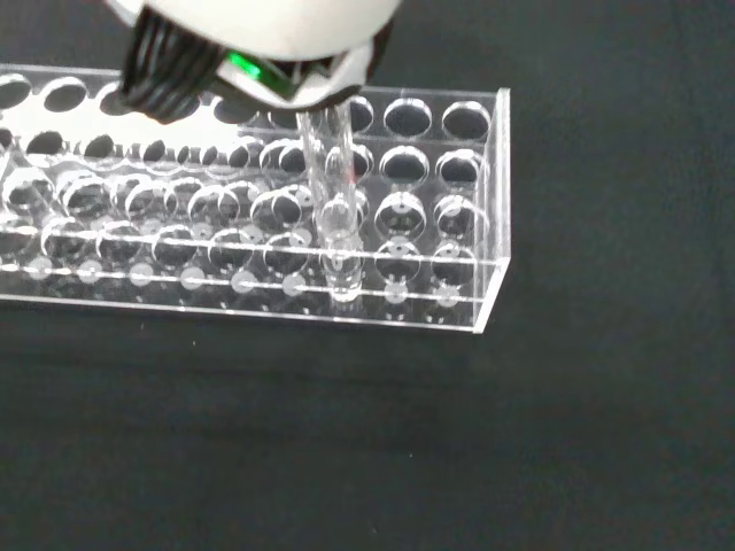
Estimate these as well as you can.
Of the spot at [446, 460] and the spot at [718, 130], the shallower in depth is the spot at [446, 460].
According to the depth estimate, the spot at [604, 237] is 34.3 cm from the camera.
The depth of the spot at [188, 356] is 31.5 cm.
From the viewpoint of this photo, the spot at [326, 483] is 29.1 cm away.
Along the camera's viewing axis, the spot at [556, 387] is 30.9 cm out.
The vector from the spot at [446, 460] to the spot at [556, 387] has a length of 5.9 cm.
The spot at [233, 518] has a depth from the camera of 28.5 cm.
